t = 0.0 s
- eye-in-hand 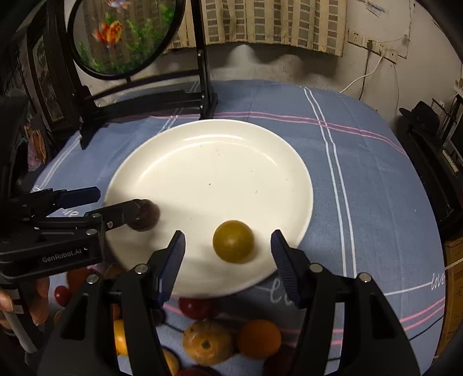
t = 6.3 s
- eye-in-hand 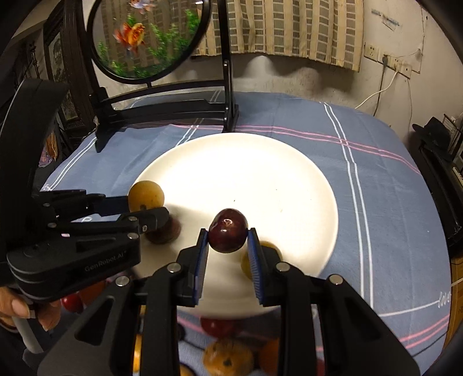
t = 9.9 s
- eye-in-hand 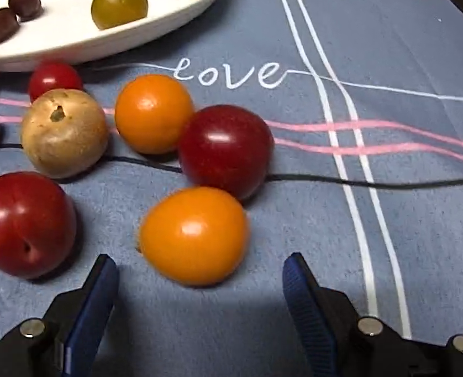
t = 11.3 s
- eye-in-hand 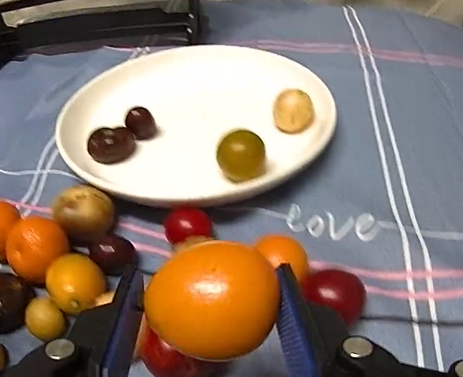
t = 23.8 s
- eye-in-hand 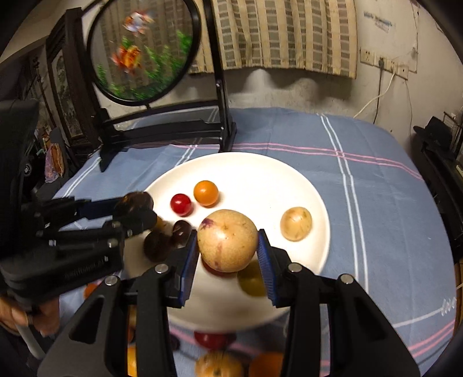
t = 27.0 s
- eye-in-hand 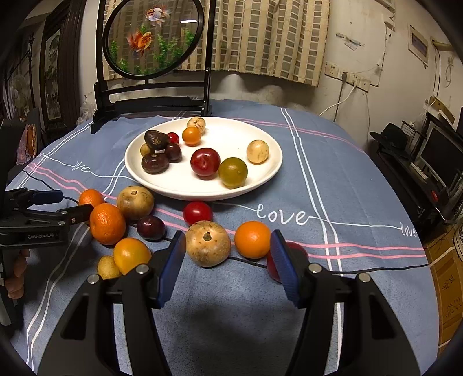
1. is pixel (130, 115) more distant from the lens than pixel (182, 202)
Yes
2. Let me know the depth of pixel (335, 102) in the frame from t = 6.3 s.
29.8 inches
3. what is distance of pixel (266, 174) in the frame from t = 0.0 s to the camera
9.0 inches
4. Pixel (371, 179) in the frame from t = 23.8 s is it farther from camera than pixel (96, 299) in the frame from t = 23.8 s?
Yes
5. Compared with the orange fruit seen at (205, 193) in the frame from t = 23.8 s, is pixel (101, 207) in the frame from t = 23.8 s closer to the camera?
Yes
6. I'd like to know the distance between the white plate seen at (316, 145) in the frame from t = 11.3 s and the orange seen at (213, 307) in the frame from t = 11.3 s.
8.3 inches
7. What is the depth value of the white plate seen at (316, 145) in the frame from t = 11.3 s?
11.2 inches
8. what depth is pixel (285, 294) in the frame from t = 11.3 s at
4.1 inches
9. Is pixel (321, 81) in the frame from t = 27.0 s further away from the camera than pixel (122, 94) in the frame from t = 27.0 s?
No
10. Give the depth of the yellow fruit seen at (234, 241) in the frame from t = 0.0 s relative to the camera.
5.7 inches
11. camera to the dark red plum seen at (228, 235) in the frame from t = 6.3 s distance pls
4.2 inches
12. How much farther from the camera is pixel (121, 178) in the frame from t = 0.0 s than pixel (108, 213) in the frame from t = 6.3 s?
3.1 inches
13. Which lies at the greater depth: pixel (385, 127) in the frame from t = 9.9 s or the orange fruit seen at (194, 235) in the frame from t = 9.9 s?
Pixel (385, 127) in the frame from t = 9.9 s
